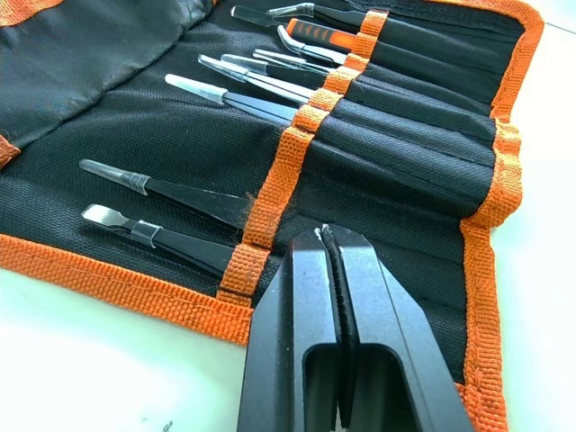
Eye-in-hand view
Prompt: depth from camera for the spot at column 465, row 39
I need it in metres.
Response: 0.170m

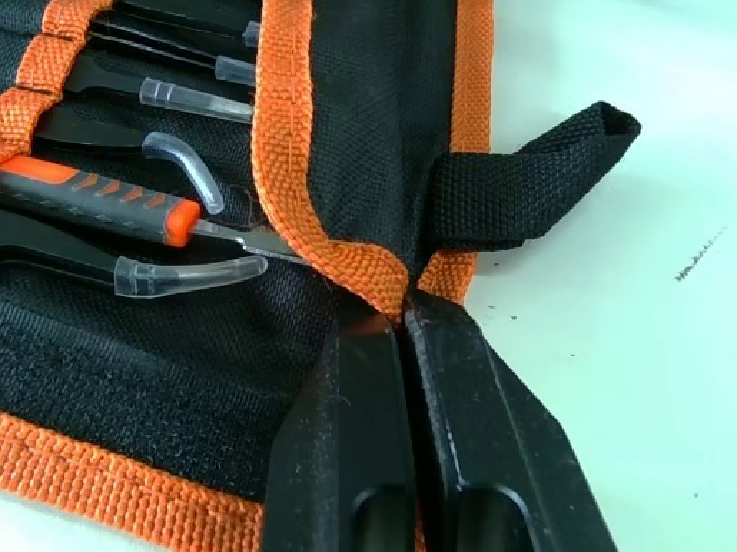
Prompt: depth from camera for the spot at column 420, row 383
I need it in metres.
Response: 0.070m

